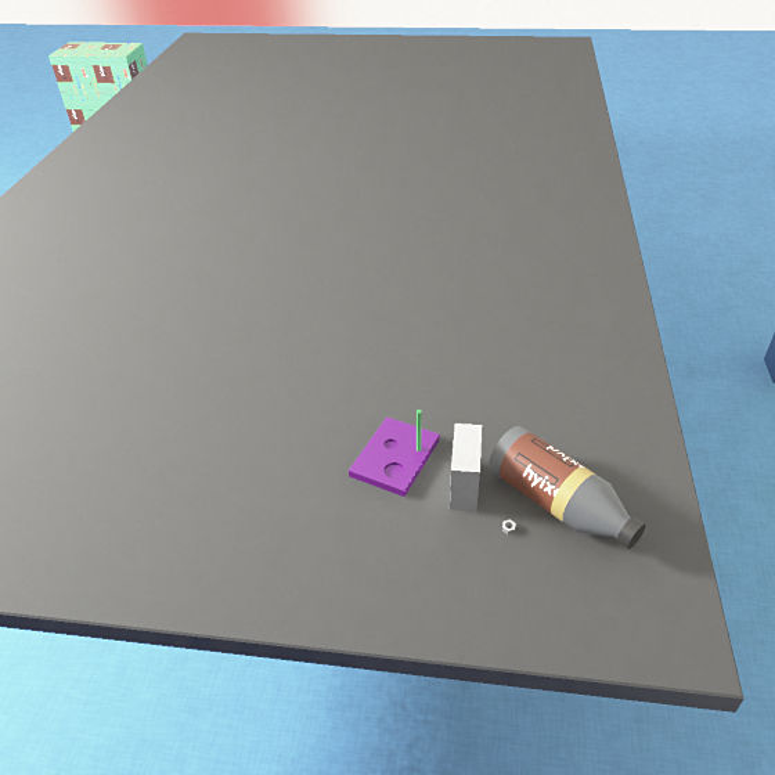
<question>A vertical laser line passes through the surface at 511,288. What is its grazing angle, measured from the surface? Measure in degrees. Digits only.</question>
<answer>90</answer>
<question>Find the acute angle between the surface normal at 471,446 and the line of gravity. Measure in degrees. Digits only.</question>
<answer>0</answer>
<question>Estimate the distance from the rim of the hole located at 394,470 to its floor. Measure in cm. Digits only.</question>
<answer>0.4</answer>
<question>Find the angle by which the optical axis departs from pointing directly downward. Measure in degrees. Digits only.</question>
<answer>48</answer>
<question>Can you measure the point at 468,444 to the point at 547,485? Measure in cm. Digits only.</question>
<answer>9.2</answer>
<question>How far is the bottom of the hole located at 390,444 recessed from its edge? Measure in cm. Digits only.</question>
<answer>0.4</answer>
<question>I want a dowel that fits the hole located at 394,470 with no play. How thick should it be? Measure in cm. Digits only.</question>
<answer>2.4</answer>
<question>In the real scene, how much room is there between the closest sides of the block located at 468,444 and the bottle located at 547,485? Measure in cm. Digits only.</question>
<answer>1.0</answer>
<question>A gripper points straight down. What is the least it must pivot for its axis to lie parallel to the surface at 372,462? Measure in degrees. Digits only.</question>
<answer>90</answer>
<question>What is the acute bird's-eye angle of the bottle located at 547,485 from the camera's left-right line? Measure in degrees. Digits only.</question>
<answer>47</answer>
